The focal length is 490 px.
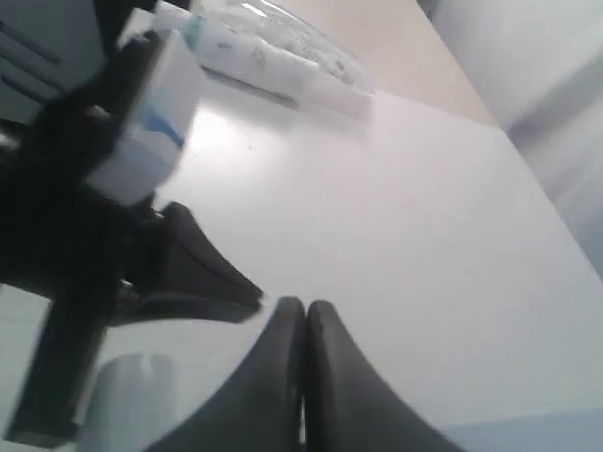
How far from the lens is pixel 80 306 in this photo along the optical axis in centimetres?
17.3

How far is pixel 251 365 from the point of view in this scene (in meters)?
0.087

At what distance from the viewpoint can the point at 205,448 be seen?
0.062 m

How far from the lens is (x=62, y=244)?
168 millimetres

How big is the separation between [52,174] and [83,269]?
36mm

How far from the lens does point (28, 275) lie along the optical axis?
16.9 centimetres

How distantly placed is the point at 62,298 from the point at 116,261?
22 millimetres

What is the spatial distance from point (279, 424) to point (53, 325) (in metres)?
0.129

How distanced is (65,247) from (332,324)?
0.354 feet

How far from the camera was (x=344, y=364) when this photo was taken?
88 mm

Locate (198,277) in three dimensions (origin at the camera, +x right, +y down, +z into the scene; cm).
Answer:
(-4.1, 2.0, 19.7)

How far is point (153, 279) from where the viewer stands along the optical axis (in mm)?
184

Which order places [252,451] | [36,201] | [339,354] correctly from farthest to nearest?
[36,201]
[339,354]
[252,451]

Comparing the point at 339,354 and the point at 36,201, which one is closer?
the point at 339,354

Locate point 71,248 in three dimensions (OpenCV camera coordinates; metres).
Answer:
(-0.078, 0.008, 0.169)

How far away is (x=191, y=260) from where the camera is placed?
0.647 feet

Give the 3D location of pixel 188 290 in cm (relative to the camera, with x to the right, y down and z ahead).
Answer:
(-4.3, 2.5, 19.1)

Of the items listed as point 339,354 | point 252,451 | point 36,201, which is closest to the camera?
point 252,451

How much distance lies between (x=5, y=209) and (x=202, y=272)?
7.2 centimetres

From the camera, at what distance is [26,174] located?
15.3 centimetres

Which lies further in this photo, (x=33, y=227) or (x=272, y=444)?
(x=33, y=227)

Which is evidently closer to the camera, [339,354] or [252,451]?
[252,451]

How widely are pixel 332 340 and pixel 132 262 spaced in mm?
111
